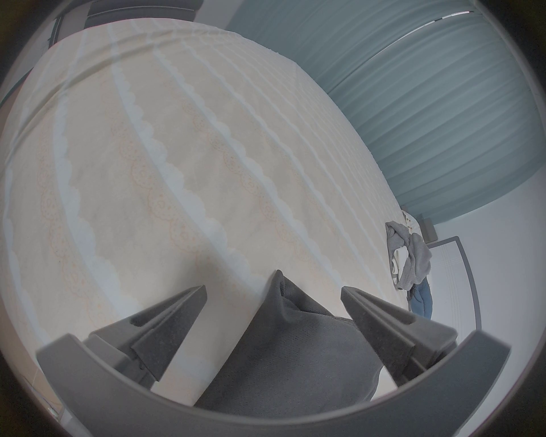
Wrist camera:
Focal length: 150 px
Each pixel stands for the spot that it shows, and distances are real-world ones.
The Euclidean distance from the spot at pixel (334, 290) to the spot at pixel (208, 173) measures 19.3 centimetres.
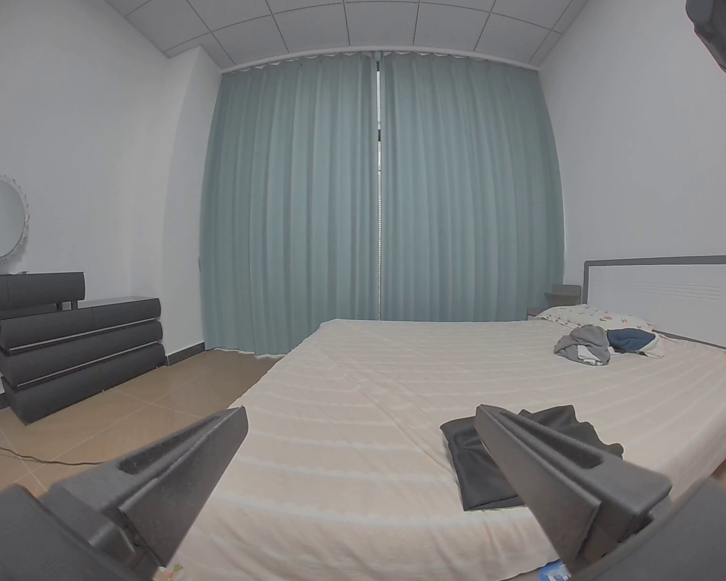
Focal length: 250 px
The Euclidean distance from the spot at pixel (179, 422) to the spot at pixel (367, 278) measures 156.7 centimetres.
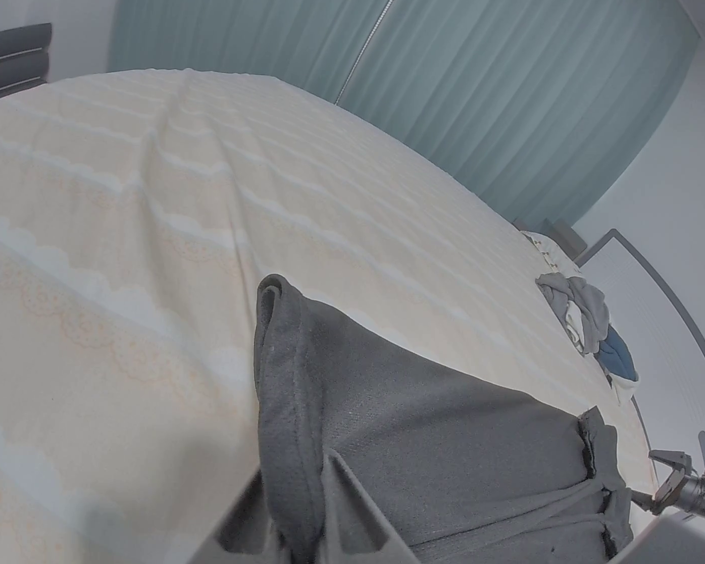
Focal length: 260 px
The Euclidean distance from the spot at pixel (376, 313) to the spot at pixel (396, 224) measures 17.0 centimetres.
